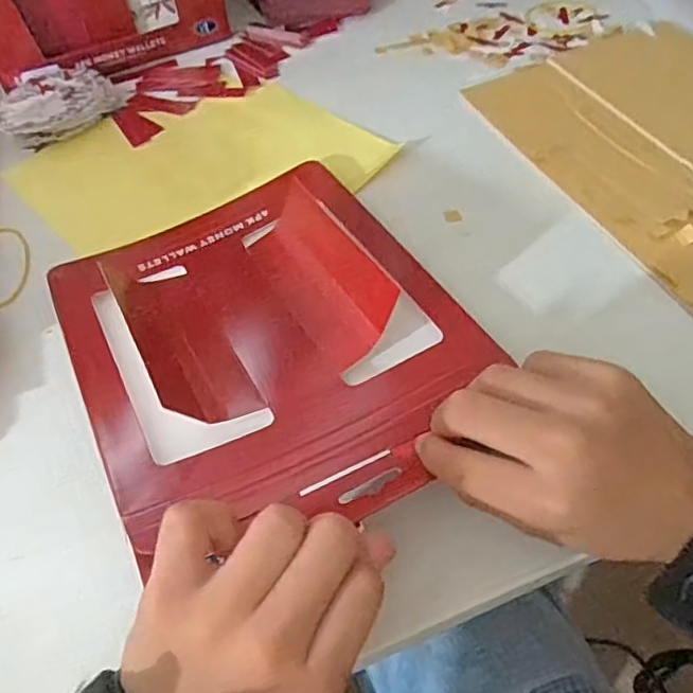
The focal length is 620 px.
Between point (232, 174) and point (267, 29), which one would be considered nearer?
point (232, 174)

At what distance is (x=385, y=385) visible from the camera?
30.2 cm

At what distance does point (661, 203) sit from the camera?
15.17 inches

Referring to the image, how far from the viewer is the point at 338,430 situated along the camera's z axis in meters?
0.290

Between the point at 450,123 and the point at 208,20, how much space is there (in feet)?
0.822

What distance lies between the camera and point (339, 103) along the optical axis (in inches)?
19.53

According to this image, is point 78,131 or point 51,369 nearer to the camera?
point 51,369

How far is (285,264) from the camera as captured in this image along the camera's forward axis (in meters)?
0.370

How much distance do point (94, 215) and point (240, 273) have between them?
139mm

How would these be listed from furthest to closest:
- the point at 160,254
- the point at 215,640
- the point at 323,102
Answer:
the point at 323,102 → the point at 160,254 → the point at 215,640

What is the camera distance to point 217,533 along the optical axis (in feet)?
0.670

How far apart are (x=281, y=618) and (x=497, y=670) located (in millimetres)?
220

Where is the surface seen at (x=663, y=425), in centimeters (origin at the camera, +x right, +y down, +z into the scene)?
(12.3, 3.1, 24.1)

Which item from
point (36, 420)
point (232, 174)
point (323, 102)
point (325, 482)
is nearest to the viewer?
point (325, 482)

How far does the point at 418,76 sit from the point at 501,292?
0.780 feet

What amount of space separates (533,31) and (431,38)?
8.7 cm

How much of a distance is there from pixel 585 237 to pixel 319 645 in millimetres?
286

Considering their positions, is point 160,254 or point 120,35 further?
point 120,35

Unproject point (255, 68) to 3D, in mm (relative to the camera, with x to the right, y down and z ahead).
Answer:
(-77, -238, 531)

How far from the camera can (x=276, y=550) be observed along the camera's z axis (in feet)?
0.636

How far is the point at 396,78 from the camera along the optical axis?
1.660 feet

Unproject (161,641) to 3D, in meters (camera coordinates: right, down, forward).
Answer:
(-0.058, 0.092, 0.194)

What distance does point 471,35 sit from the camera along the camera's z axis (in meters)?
0.531
